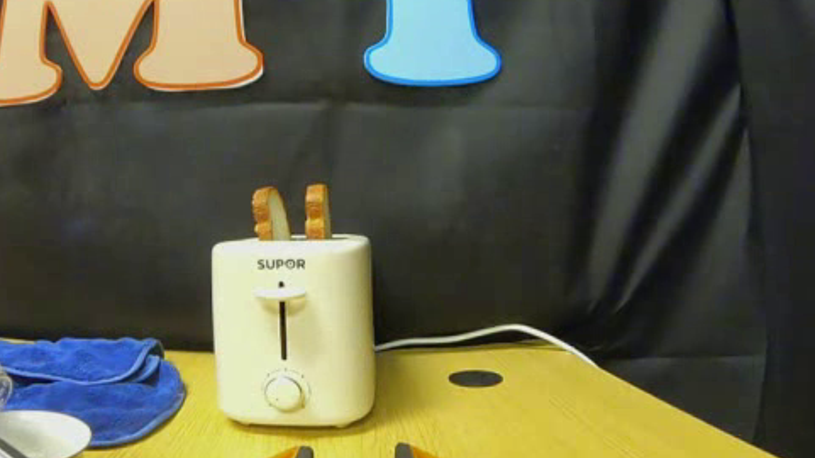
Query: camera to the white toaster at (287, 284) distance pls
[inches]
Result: 16.5 in.
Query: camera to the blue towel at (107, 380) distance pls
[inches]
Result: 18.6 in.
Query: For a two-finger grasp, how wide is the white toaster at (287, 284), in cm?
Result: 13.2 cm.
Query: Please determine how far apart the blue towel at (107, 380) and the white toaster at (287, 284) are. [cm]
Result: 23.4 cm.
